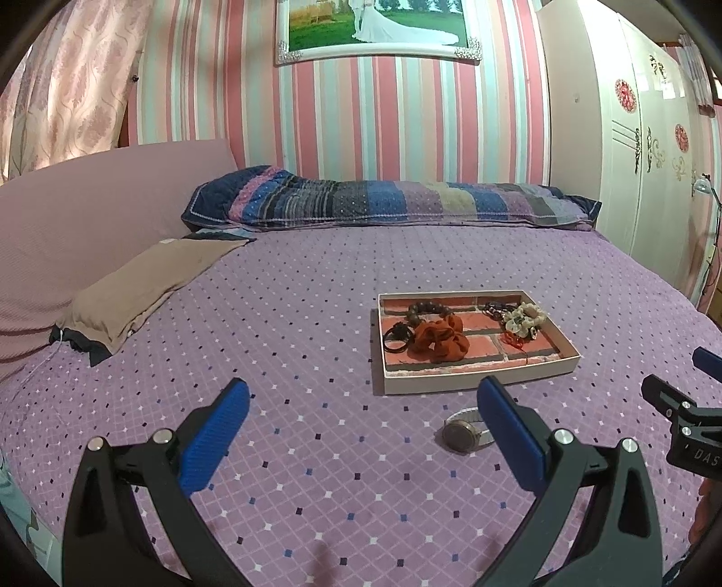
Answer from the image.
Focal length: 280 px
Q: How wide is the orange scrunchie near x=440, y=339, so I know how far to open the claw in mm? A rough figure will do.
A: 92 millimeters
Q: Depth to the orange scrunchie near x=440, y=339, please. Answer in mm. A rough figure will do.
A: 410 millimeters
